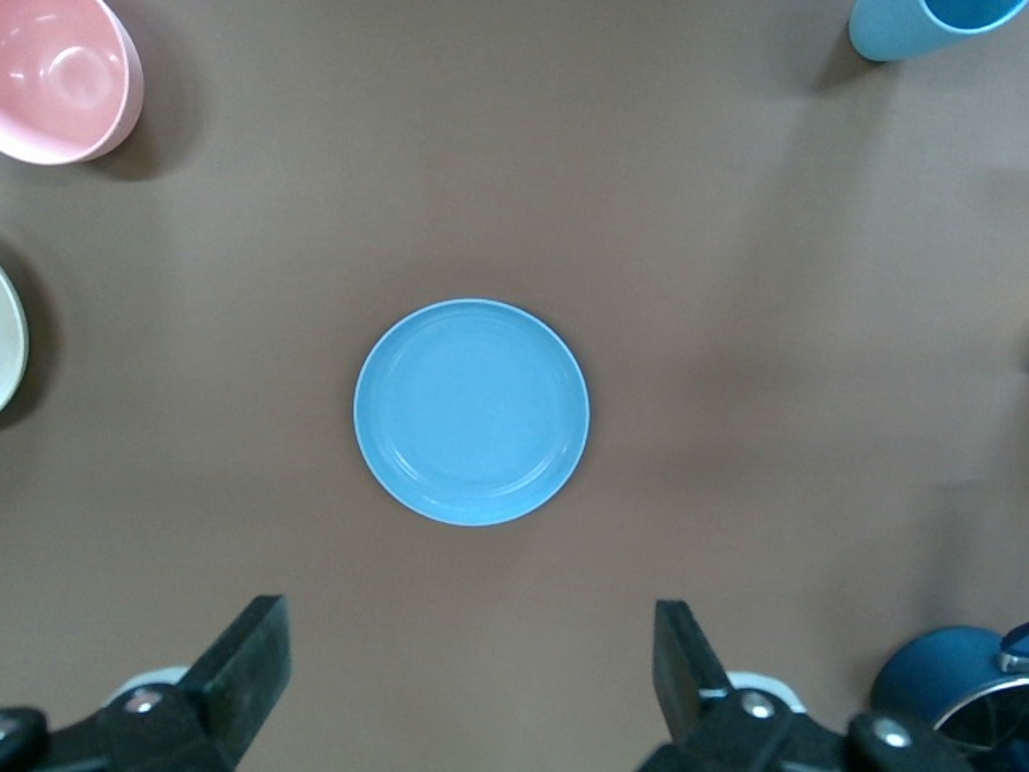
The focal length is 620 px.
If this photo were rotated a quarter turn clockwise, which part would the pink bowl located at <69, 60> end up in, bottom or top?

top

Suppose the pink bowl located at <69, 60> and a cup placed at the exact middle of the image trade positions. Which way does the cup travel, right or left?

left

